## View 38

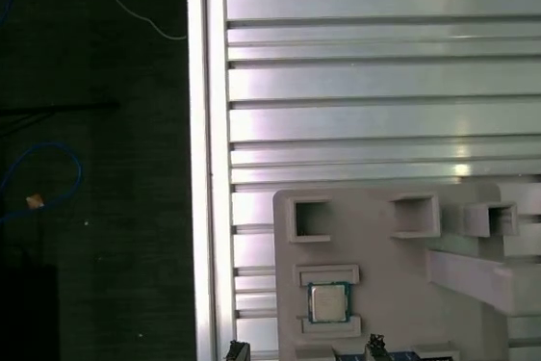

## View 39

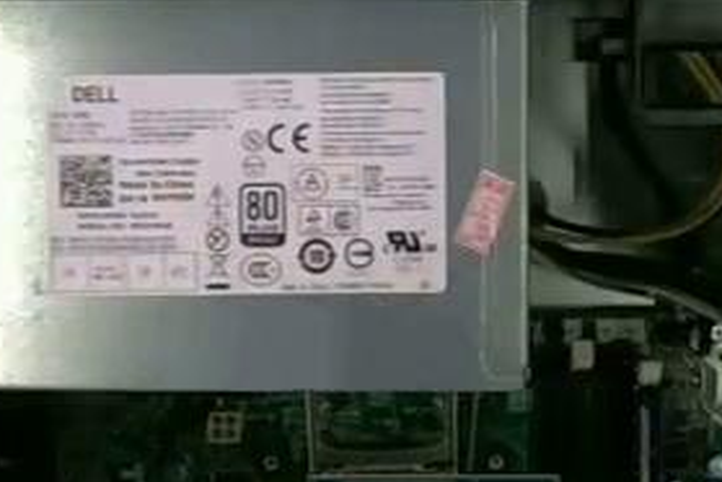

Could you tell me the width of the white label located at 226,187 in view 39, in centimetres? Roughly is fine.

The white label located at 226,187 in view 39: about 4 centimetres.

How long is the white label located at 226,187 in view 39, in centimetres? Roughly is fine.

I make the white label located at 226,187 in view 39 about 8 centimetres.

